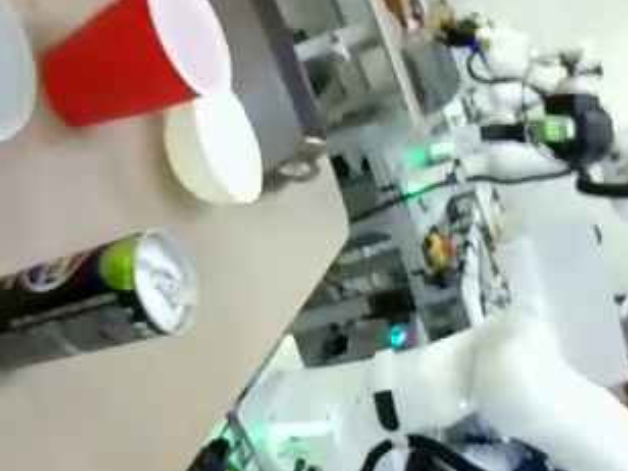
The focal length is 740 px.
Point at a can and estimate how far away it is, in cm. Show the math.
Location: (121, 292)
Opposite edges: (73, 254), (94, 350)
Span in pixels = sqrt((94 - 73)^2 + (350 - 254)^2) = 98 px
Physical span ≈ 5.1 cm
Distance from the camera = focal length * physical span / span in pixels = 740 * 5.1 / 98 = 38.5 cm
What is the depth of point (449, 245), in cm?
345.1
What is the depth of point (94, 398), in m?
0.51
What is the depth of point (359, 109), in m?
3.11
